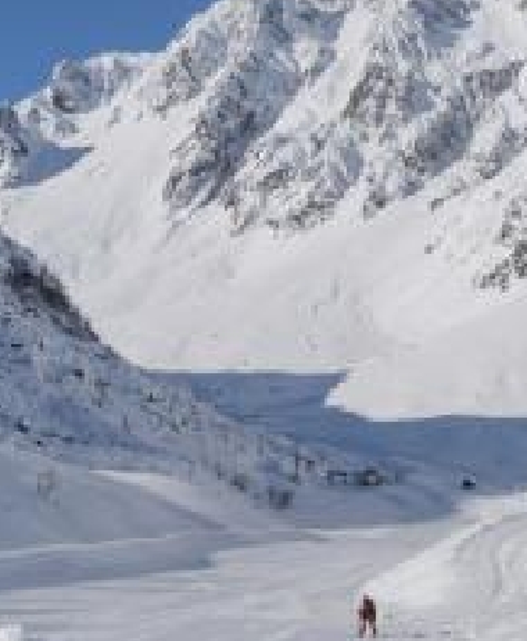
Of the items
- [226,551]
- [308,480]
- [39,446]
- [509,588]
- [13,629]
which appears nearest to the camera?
[13,629]

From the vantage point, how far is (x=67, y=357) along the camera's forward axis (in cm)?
7035

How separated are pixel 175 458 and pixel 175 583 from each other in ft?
73.9

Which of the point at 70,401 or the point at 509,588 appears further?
the point at 70,401

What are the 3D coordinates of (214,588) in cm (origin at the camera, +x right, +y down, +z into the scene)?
(-127, 692, 4254)

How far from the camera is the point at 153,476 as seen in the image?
59.3 metres

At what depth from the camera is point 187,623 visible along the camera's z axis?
117 ft

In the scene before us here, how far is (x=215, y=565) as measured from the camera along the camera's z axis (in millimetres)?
48416

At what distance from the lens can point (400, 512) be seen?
71.9 meters

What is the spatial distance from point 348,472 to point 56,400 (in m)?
17.8

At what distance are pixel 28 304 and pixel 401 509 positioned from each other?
19.0m

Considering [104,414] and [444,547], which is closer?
[444,547]

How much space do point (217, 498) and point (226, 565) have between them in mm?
11752

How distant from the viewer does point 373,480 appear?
78.9 meters

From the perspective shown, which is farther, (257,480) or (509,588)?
(257,480)

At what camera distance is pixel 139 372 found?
253 feet

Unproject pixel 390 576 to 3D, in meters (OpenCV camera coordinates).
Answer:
(3.32, 6.70, 43.14)

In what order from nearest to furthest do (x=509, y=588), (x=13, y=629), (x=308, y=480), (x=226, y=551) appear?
1. (x=13, y=629)
2. (x=509, y=588)
3. (x=226, y=551)
4. (x=308, y=480)

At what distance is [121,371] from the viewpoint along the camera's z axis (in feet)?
245

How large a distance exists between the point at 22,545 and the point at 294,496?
79.4 ft

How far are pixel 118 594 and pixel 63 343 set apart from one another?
3201cm

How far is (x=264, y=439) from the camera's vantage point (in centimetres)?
7893

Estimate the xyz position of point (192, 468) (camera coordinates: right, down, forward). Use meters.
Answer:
(-2.83, 5.86, 65.54)
